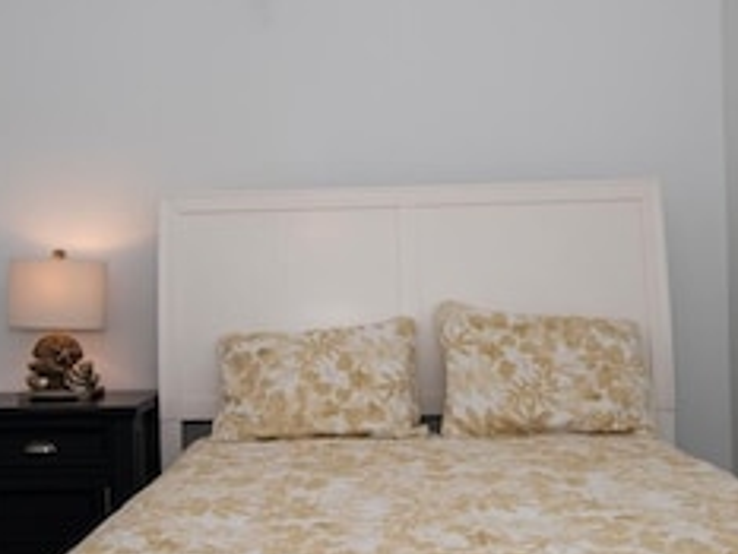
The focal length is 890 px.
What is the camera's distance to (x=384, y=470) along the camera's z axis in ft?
6.92

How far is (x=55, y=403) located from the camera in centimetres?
278

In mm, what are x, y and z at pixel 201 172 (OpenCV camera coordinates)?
(-606, -372, 3154)

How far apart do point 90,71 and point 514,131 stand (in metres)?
1.53

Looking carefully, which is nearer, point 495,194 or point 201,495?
point 201,495

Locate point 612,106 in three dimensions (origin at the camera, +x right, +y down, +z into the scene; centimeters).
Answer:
(84, -59, 317)

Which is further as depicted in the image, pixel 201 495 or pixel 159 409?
pixel 159 409

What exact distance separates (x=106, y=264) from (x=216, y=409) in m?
0.70

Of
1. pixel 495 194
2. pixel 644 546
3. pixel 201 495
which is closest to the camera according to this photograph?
pixel 644 546

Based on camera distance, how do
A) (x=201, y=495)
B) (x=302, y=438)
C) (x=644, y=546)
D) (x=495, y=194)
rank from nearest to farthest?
(x=644, y=546), (x=201, y=495), (x=302, y=438), (x=495, y=194)

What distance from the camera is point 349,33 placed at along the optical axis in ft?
10.4

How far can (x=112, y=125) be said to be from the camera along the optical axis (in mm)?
3148

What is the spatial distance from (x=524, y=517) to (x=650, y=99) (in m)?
1.96

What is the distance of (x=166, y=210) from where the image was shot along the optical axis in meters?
2.96

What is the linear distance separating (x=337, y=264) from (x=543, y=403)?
32.4 inches

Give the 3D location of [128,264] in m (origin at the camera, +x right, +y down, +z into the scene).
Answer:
(-0.87, -0.04, 3.16)

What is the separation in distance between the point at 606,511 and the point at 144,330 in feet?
6.36

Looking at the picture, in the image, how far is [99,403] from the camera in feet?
9.17

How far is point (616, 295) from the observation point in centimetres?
294

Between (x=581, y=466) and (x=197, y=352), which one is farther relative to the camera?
(x=197, y=352)

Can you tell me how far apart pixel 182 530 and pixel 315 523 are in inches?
9.7

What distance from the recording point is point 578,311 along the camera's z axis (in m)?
2.93

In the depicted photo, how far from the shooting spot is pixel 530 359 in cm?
260
